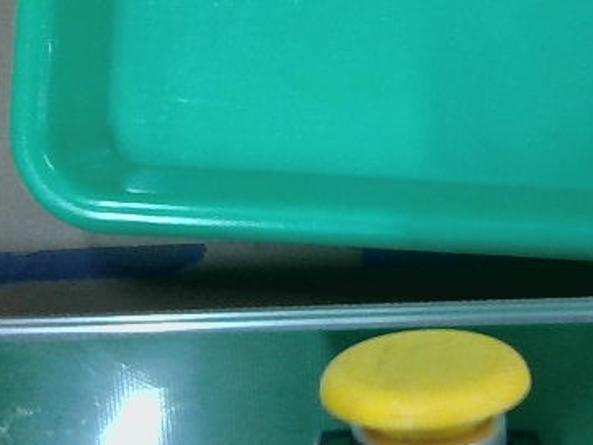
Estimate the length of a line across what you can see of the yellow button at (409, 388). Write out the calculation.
Physical size ≈ 4.1 cm
Edge pixels: (321, 388), (528, 388)
Apparent size = 528 − 321 = 207 px
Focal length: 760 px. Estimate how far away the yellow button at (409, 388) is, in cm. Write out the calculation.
Distance = focal length × physical size / apparent size = 760 × 4.1 / 207 = 15.1 cm
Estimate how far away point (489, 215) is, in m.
0.222
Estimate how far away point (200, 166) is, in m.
0.242
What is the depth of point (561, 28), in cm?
24.0
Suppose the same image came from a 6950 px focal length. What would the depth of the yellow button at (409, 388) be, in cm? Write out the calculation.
Distance = focal length × physical size / apparent size = 6950 × 4.1 / 207 = 137.7 cm
